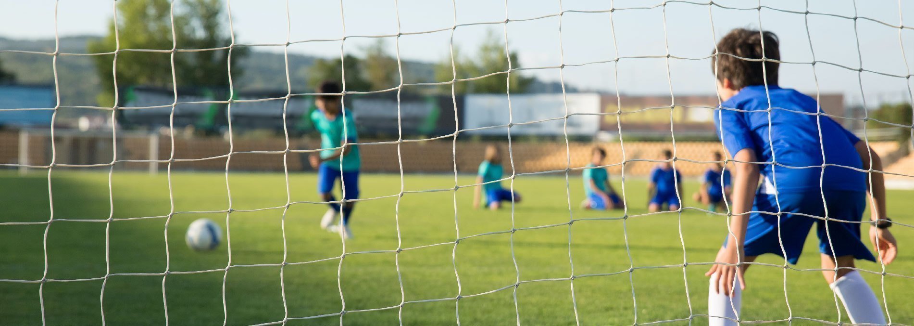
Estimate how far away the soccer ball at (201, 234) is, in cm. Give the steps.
Opposite edges: (185, 235), (222, 235)
Physical size ≈ 29.9 cm
Apparent size = 222 - 185 = 37 px
Focal length ≈ 720 px
Distance = focal length × physical size / apparent size = 720 × 29.9 / 37 = 581.8 cm
